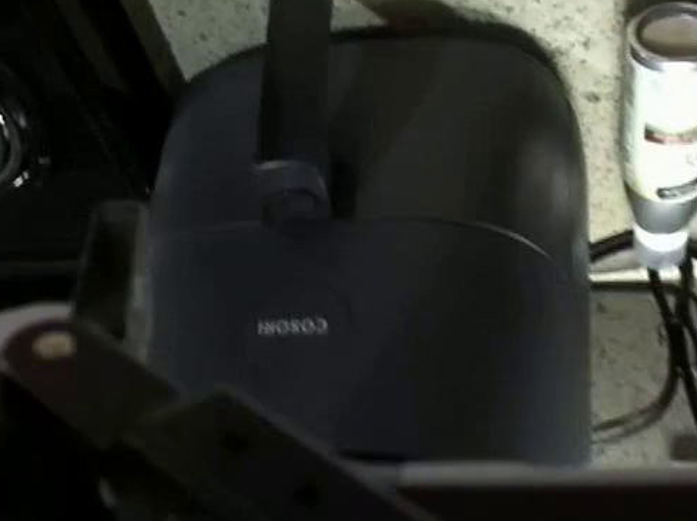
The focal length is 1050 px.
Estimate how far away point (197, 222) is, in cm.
53.7
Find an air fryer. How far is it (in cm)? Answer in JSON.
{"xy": [409, 311], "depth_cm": 46.7}
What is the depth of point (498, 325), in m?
0.467
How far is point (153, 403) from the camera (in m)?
0.102
